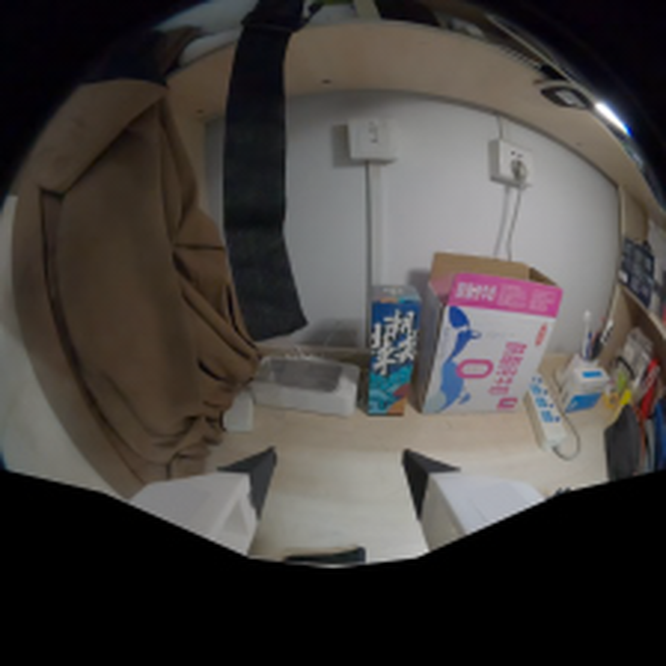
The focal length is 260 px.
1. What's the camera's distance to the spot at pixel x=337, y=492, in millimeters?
Close to 341 millimeters.
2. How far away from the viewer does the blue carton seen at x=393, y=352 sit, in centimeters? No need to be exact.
Its depth is about 39 centimeters.
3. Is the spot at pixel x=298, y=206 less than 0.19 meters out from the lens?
no
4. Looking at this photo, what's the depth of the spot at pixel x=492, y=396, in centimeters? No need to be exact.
Somewhere near 42 centimeters.
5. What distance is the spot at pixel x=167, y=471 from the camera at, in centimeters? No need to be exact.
Its depth is about 31 centimeters.
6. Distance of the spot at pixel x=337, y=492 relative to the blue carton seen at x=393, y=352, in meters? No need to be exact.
The distance is about 0.23 meters.
